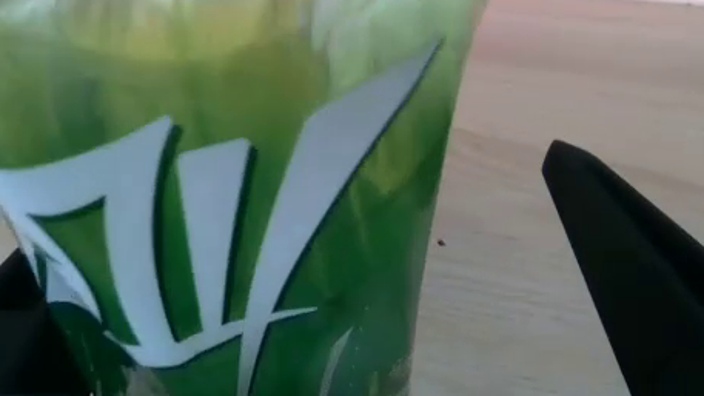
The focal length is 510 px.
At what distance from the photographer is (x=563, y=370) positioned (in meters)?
0.176

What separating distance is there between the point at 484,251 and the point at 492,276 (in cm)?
1.2

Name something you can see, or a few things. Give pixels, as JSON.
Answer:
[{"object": "green bottle", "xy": [224, 134]}]

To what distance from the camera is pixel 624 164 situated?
25.1 centimetres

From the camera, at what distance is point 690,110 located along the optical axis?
287 mm

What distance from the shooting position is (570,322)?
0.188 m

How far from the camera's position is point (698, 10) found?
378mm

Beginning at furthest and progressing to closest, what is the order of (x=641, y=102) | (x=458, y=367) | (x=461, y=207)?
(x=641, y=102) > (x=461, y=207) > (x=458, y=367)

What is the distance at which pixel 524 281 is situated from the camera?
200 mm

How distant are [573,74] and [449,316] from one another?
0.195 meters

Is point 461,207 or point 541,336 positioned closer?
point 541,336

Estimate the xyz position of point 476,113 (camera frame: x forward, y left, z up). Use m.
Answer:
(0.278, -0.067, 0.046)

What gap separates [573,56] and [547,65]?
0.023m

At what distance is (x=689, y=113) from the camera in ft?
0.934

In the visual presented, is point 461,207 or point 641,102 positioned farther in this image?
point 641,102

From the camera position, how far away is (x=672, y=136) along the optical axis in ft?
0.884

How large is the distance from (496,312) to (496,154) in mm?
91

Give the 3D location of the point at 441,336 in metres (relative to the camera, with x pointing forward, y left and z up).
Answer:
(0.181, -0.031, -0.048)
